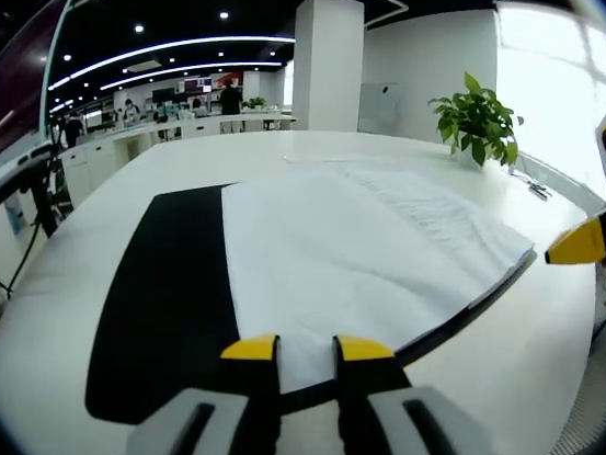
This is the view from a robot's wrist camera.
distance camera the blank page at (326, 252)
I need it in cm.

19.4 centimetres.

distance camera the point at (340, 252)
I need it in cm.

19.4 centimetres.

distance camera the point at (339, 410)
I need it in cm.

8.6 centimetres.

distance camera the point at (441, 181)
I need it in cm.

43.7 centimetres.

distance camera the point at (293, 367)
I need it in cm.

10.6 centimetres.

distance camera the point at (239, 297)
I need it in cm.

14.8 centimetres.

